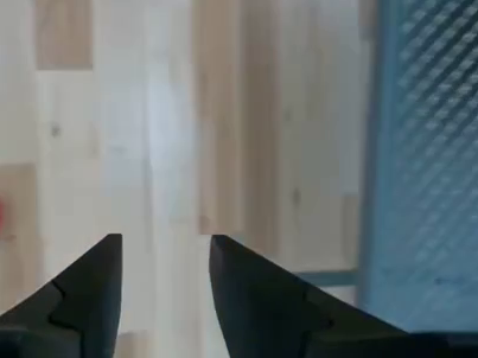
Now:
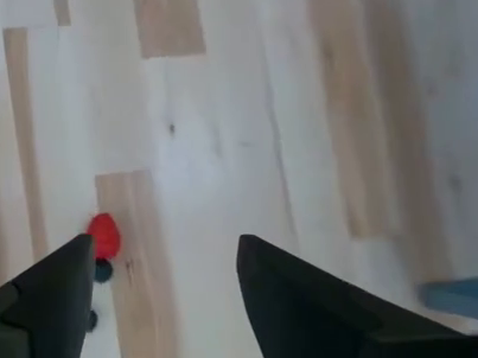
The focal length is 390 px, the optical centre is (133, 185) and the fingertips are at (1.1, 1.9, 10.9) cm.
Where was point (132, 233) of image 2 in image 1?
[14, 213]
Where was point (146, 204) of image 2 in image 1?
[29, 192]
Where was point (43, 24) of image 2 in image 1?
out of view
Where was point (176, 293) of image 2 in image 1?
[45, 264]
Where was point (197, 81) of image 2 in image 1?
[83, 93]
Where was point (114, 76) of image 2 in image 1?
[10, 83]
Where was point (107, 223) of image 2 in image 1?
out of view
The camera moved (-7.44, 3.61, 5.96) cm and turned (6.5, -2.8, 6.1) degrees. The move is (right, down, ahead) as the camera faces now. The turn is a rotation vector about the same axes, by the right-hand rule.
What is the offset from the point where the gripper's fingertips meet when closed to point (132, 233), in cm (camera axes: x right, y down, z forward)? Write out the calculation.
Match in image 1: (14, 213)
Lens distortion: small
With the camera's turn undone = (14, 213) rotated by (-6.5, 2.8, -6.1) degrees = (39, 269)
Parallax in x = 39 - 132 = -93 px
Pixels from centre = 39 - 133 = -94 px
Depth = (focal length × move right - pixels from centre × move ahead) / parallax = (390 × (-7.44) - (-94) × 5.96) / (-93) = (-2901.6 - (-560.24)) / (-93) = -2341.36 / (-93) = 25.2 cm
Right of the camera = (x - centre x) × depth / focal length = (132 - 133) × 25.2 / 390 = -0.1 cm
Down from the camera = (y - centre y) × depth / focal length = (233 - 185) × 25.2 / 390 = 3.1 cm
Offset = (right, down, depth) - fingertips = (-0.1, 3.1, 25.2) - (1.1, 1.9, 10.9) = (-1.2, 1.2, 14.3) cm
Between the fingers? no
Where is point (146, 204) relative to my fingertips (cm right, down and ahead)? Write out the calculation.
Match in image 1: (29, 192)
Lens distortion: small
With the camera's turn undone = (29, 192) rotated by (-6.5, 2.8, -6.1) degrees = (52, 246)
Parallax in x = 52 - 146 = -94 px
Pixels from centre = 52 - 133 = -81 px
Depth = (focal length × move right - pixels from centre × move ahead) / parallax = (390 × (-7.44) - (-81) × 5.96) / (-94) = (-2901.6 - (-482.76)) / (-94) = -2418.84 / (-94) = 25.7 cm
Right of the camera = (x - centre x) × depth / focal length = (146 - 133) × 25.7 / 390 = 0.9 cm
Down from the camera = (y - centre y) × depth / focal length = (204 - 185) × 25.7 / 390 = 1.3 cm
Offset = (right, down, depth) - fingertips = (0.9, 1.3, 25.7) - (1.1, 1.9, 10.9) = (-0.2, -0.6, 14.8) cm
Between the fingers? no
